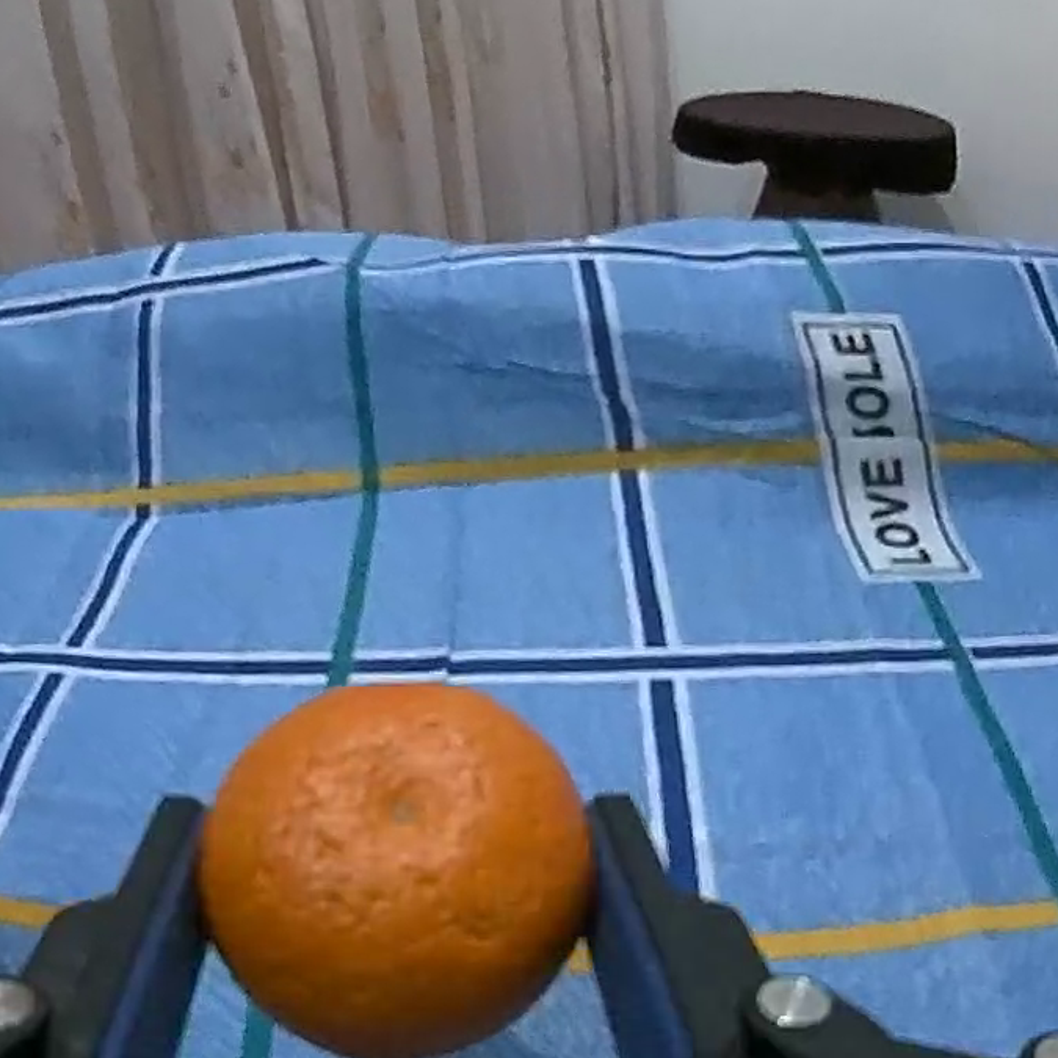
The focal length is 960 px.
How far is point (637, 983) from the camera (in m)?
0.09
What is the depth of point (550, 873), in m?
0.10
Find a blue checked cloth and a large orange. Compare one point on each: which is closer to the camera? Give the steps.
Blue checked cloth: at (38, 536), depth ~ 30.4 cm
Large orange: at (395, 855), depth ~ 9.7 cm
Compare the depths: 9.7 < 30.4
Closer to the camera: large orange
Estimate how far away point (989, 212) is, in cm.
190.4
